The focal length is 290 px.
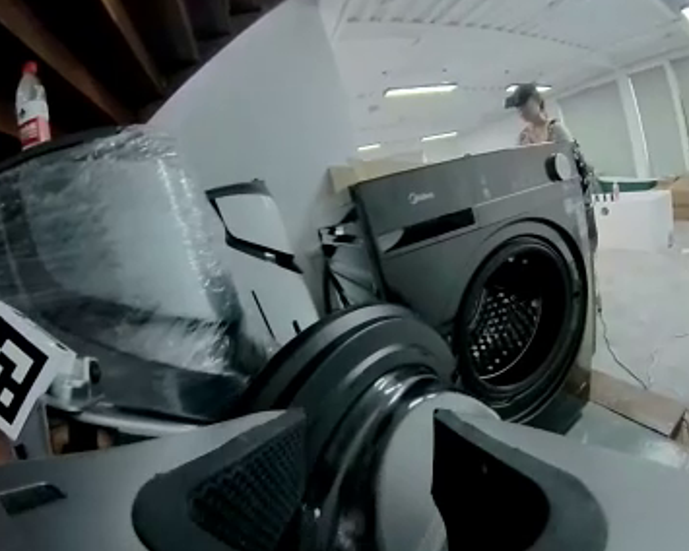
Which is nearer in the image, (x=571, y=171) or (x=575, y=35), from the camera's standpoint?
(x=571, y=171)

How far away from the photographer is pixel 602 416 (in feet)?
2.263

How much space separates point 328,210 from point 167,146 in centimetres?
146.9

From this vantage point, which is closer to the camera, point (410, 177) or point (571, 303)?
point (410, 177)

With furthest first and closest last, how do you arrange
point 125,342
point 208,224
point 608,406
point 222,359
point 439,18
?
1. point 439,18
2. point 608,406
3. point 208,224
4. point 222,359
5. point 125,342

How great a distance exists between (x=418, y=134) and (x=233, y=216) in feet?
18.719

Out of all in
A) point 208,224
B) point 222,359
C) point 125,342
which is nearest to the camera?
point 125,342

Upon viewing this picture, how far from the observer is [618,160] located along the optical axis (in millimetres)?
3964

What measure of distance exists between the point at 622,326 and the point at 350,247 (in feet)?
6.679

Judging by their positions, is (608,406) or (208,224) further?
(608,406)

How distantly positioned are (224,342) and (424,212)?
40.5cm

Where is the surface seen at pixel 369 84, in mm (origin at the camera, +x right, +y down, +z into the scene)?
(341, -2771, 3773)

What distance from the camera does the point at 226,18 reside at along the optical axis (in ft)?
4.137

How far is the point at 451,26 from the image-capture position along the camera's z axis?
2.526m

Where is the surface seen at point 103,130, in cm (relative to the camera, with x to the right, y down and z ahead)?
(-39.5, -23.3, 37.6)

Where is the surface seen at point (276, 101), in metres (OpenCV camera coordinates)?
(-0.435, -1.086, 1.657)

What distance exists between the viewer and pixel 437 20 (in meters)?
2.393

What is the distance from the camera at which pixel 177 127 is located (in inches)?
58.27

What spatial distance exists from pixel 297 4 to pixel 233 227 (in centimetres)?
172.2

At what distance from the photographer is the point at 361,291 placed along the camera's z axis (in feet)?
2.005

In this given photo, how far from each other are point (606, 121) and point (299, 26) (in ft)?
19.220

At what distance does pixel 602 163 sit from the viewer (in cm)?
428.2

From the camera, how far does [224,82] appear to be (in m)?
1.520
